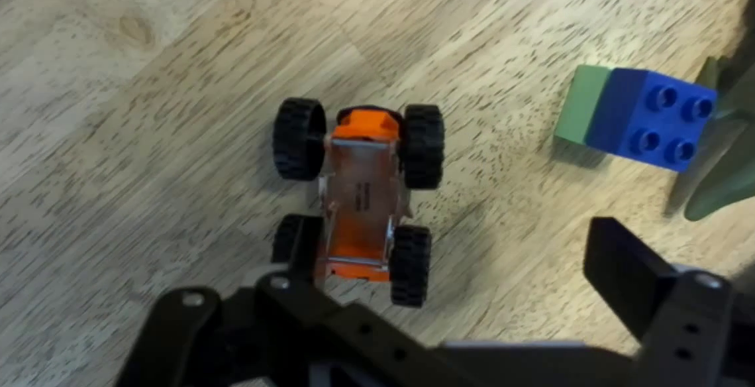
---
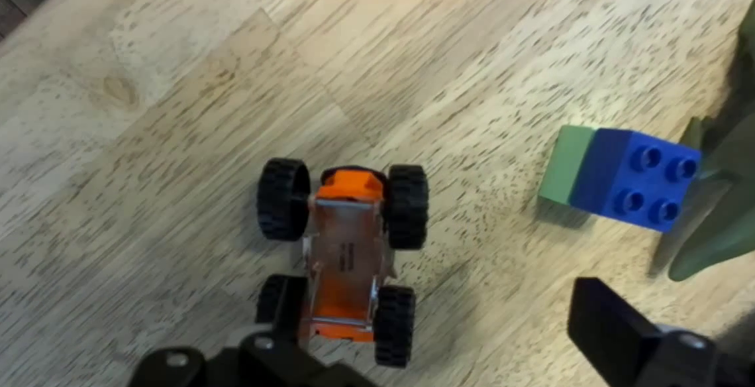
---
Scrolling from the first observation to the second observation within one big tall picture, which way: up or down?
Up
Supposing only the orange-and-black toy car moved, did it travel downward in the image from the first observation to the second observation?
Yes
